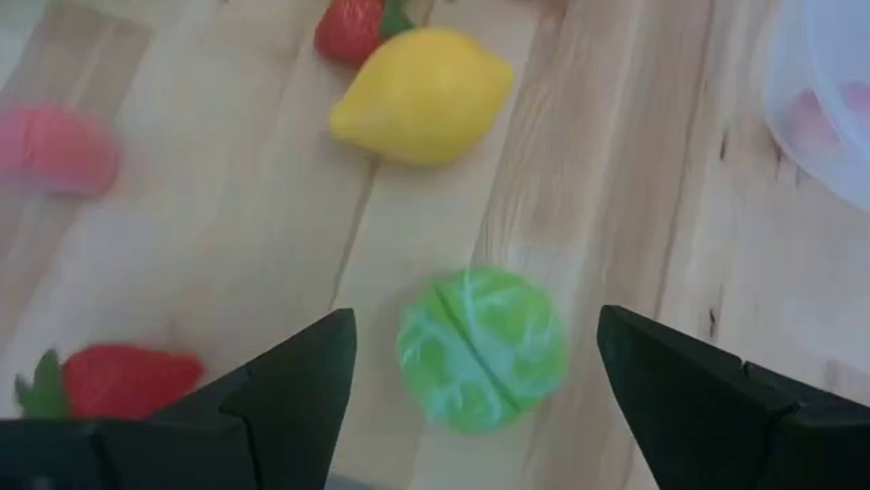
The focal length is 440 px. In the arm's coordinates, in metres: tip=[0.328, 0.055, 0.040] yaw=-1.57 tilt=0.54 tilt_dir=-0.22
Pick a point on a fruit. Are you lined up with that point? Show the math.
Fruit: at (481, 346)
Going straight down, the gripper lands at: (467, 323)
Gap right in the picture ≈ 0.004 m
Gap up in the picture ≈ -0.007 m
Picture right, in the arm's axes = (cos(yaw), sin(yaw)) = (cos(-1.57), sin(-1.57)) = (0.001, -1.000)
Picture up, in the arm's axes = (-sin(yaw), cos(yaw)) = (1.000, 0.001)
Move = gap right × picture right + gap up × picture up = 0.004 × (0.001, -1.000) + (-0.007) × (1.000, 0.001) = (-0.007, -0.004) m
Goal = tip + move = (0.328, 0.055) + (-0.007, -0.004) = (0.321, 0.051) m
Length of the move = √((-0.007)² + (-0.004)²) = 0.008 m
Lined up (within 0.02 m)? 0.008 < 0.02, so yes
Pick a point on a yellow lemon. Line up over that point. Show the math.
Yellow lemon: at (415, 113)
Going straight down, the gripper lands at: (467, 323)
Gap right in the picture ≈ -0.015 m
Gap up in the picture ≈ 0.064 m
Picture right, in the arm's axes = (cos(yaw), sin(yaw)) = (cos(-1.57), sin(-1.57)) = (0.001, -1.000)
Picture up, in the arm's axes = (-sin(yaw), cos(yaw)) = (1.000, 0.001)
Move = gap right × picture right + gap up × picture up = -0.015 × (0.001, -1.000) + 0.064 × (1.000, 0.001) = (0.064, 0.015) m
Goal = tip + move = (0.328, 0.055) + (0.064, 0.015) = (0.392, 0.070) m
Length of the move = √(0.064² + 0.015²) = 0.066 m
Lined up before the move (within 0.02 m)? 0.066 ≥ 0.02, so no
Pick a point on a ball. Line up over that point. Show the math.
Ball: at (59, 150)
Going straight down, the gripper lands at: (467, 323)
Gap right in the picture ≈ -0.123 m
Gap up in the picture ≈ 0.051 m
Picture right, in the arm's axes = (cos(yaw), sin(yaw)) = (cos(-1.57), sin(-1.57)) = (0.001, -1.000)
Picture up, in the arm's axes = (-sin(yaw), cos(yaw)) = (1.000, 0.001)
Move = gap right × picture right + gap up × picture up = -0.123 × (0.001, -1.000) + 0.051 × (1.000, 0.001) = (0.051, 0.123) m
Goal = tip + move = (0.328, 0.055) + (0.051, 0.123) = (0.379, 0.178) m
Length of the move = √(0.051² + 0.123²) = 0.133 m
Lined up before the move (within 0.02 m)? 0.133 ≥ 0.02, so no
